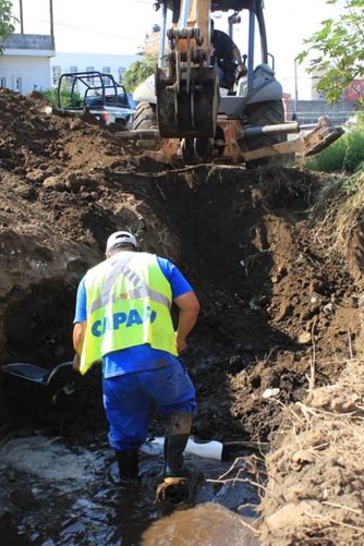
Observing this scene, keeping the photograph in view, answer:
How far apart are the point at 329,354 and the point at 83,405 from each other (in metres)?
2.08

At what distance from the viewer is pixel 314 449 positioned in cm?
342

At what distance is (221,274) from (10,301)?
2.70m

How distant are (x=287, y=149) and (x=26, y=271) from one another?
3.50 meters

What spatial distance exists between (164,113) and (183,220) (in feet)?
5.55

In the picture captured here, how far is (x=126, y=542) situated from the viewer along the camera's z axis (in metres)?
3.97

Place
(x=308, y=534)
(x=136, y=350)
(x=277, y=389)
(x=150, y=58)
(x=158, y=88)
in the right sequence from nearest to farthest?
(x=308, y=534) < (x=136, y=350) < (x=277, y=389) < (x=158, y=88) < (x=150, y=58)

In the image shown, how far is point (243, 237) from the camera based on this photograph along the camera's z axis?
7.50m

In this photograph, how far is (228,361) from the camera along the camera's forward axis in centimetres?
586

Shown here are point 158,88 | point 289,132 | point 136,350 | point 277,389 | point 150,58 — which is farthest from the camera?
point 150,58

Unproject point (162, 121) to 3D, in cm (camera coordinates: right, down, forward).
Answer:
(-17, -140, 641)

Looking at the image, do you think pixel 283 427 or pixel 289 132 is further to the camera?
pixel 289 132

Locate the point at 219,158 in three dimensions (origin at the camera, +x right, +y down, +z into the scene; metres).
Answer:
(0.43, -1.30, 7.89)

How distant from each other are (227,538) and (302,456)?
0.88 metres

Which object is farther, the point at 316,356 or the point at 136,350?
the point at 316,356

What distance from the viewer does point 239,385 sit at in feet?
17.9

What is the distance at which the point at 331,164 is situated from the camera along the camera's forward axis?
9278mm

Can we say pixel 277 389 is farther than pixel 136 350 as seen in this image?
Yes

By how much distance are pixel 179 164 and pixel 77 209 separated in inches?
76.6

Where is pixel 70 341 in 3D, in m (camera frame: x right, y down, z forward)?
(-0.91, 0.56, 5.68)

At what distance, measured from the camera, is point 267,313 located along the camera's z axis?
6.62 meters

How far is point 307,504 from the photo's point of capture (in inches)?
114

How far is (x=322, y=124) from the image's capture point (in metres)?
7.28
